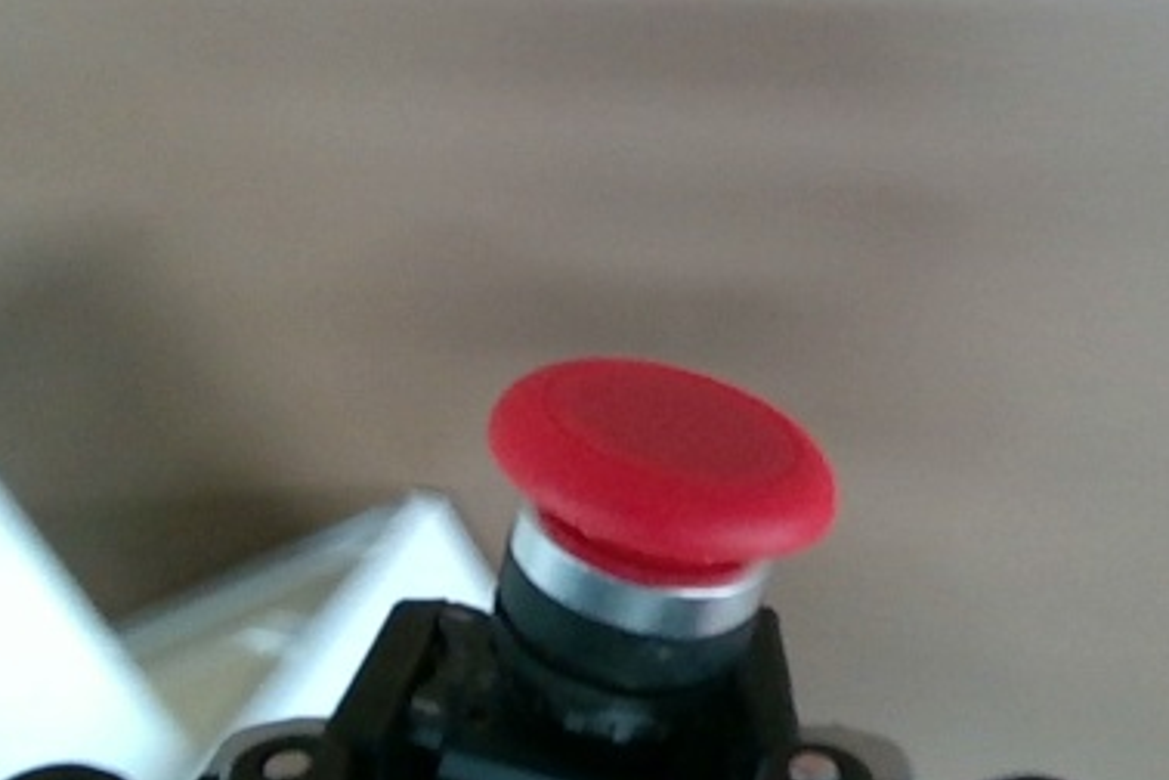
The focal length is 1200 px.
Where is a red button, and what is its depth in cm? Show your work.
Location: (657, 472)
Endpoints: (488, 429), (828, 522)
Span in the image = sqrt((828 - 488)**2 + (522 - 429)**2) = 352 px
Actual span ~ 3.8 cm
Depth = focal length * actual span / span in the image = 1200 * 3.8 / 352 = 13.0 cm
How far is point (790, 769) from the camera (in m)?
0.116
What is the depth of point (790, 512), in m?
0.124
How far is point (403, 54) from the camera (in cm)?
39.7
